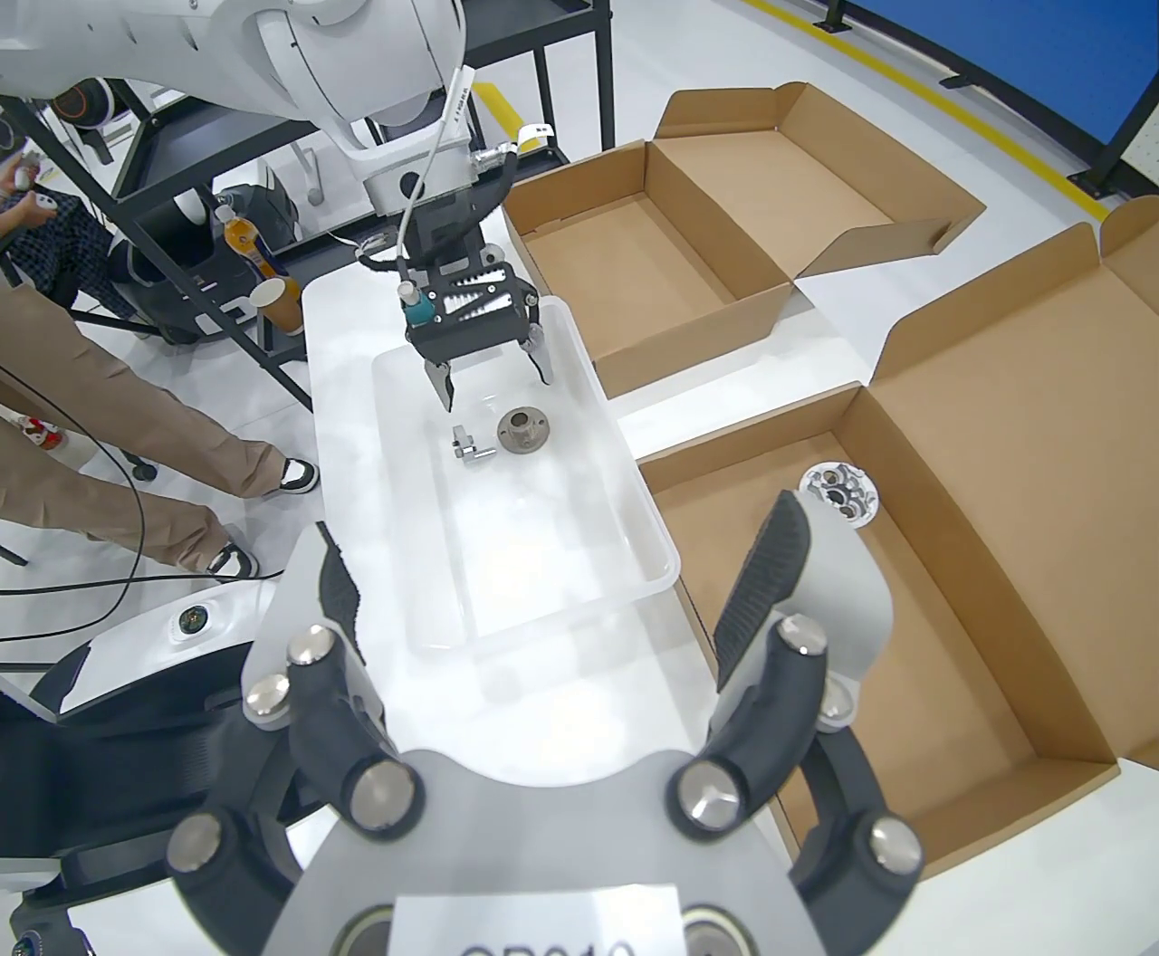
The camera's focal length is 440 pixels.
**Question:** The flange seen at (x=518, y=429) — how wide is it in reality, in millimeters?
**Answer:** 54 mm

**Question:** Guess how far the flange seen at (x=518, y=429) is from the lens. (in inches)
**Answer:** 18.1 in

